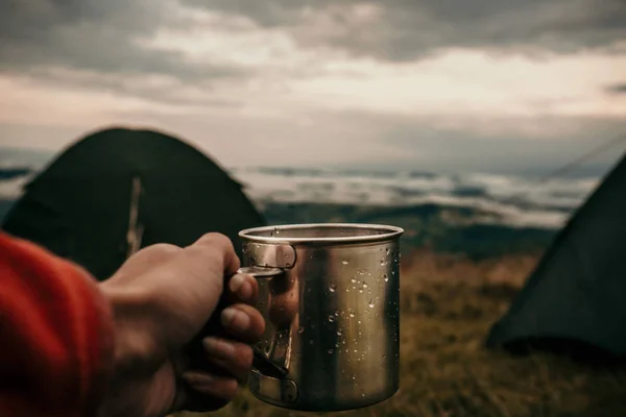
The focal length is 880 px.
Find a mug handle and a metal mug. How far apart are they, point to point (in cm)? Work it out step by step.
Mug handle: pixel (258, 353), depth ≈ 44.8 cm
Metal mug: pixel (324, 315), depth ≈ 43.0 cm
Difference across the image ≈ 4.0 cm
Depth difference = 44.8 − 43.0 = 1.8 cm
Total distance = √(difference across the image² + depth difference²) = √(4.0² + 1.8²) = 4.4 cm
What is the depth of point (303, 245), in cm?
42.6
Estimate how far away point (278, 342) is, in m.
0.441
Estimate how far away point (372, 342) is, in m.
0.441
